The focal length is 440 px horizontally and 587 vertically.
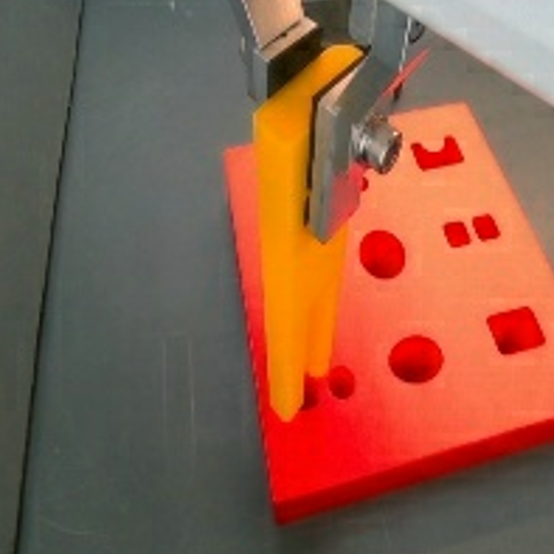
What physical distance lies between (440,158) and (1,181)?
1.261 ft

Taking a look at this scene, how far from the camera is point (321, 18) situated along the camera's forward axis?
50.6 cm

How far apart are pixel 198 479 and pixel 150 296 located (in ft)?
0.420

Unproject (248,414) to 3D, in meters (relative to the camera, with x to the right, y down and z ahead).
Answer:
(-0.021, 0.078, 0.333)

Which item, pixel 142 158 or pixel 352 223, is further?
pixel 142 158

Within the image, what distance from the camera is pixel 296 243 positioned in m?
0.144

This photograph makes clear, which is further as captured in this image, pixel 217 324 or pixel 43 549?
pixel 217 324

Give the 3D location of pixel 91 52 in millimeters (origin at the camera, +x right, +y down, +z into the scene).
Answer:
(-225, -205, 533)

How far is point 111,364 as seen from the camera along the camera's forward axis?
35.3 cm

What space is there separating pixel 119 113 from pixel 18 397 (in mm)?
256

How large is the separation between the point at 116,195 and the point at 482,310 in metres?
0.335

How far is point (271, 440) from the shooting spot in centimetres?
27.5

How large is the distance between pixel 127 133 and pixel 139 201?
0.076m

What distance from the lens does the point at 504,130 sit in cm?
45.9

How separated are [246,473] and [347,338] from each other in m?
0.102

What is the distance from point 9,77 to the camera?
1.424 feet

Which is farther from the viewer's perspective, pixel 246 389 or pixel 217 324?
pixel 217 324

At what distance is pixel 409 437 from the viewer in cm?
27.3

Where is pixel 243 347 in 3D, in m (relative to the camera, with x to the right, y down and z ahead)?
(-0.027, 0.043, 0.358)

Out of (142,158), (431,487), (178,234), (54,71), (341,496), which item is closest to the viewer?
(341,496)

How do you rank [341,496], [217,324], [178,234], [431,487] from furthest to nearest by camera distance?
[178,234], [217,324], [431,487], [341,496]

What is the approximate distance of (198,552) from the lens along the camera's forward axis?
292 mm

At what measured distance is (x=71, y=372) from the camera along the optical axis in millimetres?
350
